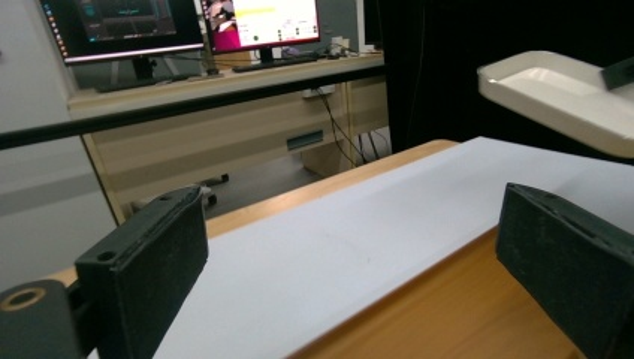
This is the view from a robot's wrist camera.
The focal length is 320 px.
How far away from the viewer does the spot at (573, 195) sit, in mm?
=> ~421 mm.
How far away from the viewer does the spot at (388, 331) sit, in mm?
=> ~259 mm.
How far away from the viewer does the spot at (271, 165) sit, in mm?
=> ~2449 mm.
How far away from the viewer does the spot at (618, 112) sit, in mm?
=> ~319 mm.
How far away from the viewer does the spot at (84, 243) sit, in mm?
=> ~1220 mm.
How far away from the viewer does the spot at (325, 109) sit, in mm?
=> ~1624 mm.
